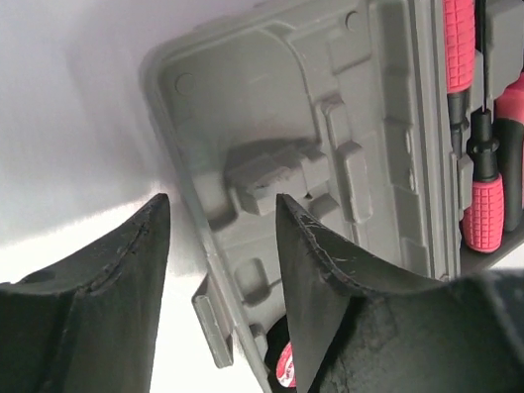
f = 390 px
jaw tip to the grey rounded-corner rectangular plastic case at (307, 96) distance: 2.5 inches
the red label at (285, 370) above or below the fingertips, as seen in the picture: below
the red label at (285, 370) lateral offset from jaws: right 1.2 inches
